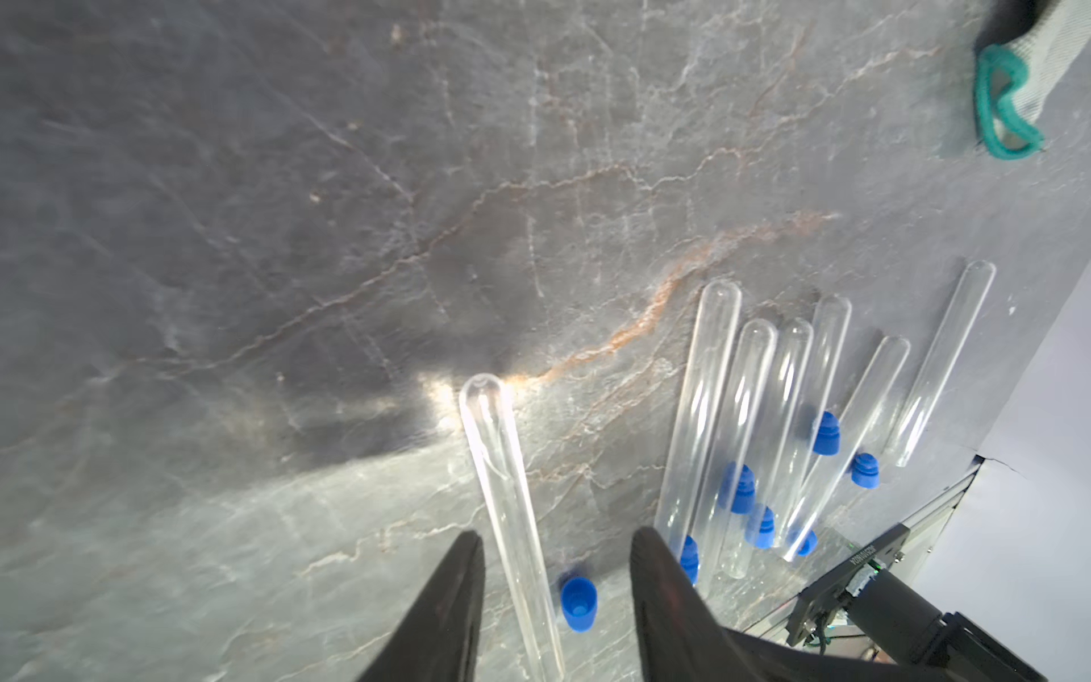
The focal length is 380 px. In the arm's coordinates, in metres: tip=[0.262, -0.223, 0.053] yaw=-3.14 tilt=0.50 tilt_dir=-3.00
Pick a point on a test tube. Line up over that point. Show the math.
Test tube: at (486, 396)
Where the gripper would land: (497, 463)
Error right in the picture ≈ -0.002 m
Error up in the picture ≈ 0.024 m
Picture right, in the arm's axes = (cos(yaw), sin(yaw)) = (cos(-3.14), sin(-3.14)) = (-1.000, -0.002)
Picture up, in the arm's axes = (-sin(yaw), cos(yaw)) = (0.002, -1.000)
Move = error right * picture right + error up * picture up = -0.002 * (-1.000, -0.002) + 0.024 * (0.002, -1.000) = (0.002, -0.024) m
Goal = tip + move = (0.262, -0.223) + (0.002, -0.024) = (0.264, -0.247) m
Length of the move = sqrt(0.002^2 + (-0.024)^2) = 0.024 m
Lined up to begin with (within 0.02 m)? 0.024 >= 0.02, so no
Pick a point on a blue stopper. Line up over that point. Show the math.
Blue stopper: at (577, 593)
Where the gripper would land: (497, 463)
Error right in the picture ≈ 0.030 m
Error up in the picture ≈ -0.073 m
Picture right, in the arm's axes = (cos(yaw), sin(yaw)) = (cos(-3.14), sin(-3.14)) = (-1.000, -0.002)
Picture up, in the arm's axes = (-sin(yaw), cos(yaw)) = (0.002, -1.000)
Move = error right * picture right + error up * picture up = 0.030 * (-1.000, -0.002) + (-0.073) * (0.002, -1.000) = (-0.030, 0.073) m
Goal = tip + move = (0.262, -0.223) + (-0.030, 0.073) = (0.232, -0.150) m
Length of the move = sqrt((-0.030)^2 + 0.073^2) = 0.079 m
Lined up to begin with (within 0.02 m)? 0.079 >= 0.02, so no
